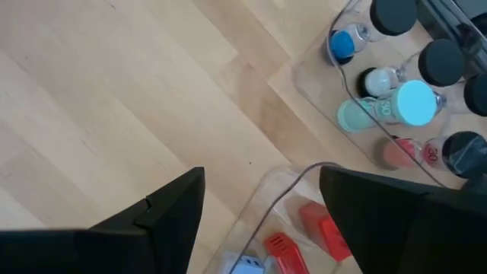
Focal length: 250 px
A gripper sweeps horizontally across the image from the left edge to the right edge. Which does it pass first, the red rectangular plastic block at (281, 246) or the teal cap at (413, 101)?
the red rectangular plastic block
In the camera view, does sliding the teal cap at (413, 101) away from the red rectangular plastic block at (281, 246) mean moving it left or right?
right
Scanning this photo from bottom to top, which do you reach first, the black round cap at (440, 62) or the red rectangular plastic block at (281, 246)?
the red rectangular plastic block
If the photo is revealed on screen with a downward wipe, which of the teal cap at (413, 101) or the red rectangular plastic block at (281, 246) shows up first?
the teal cap
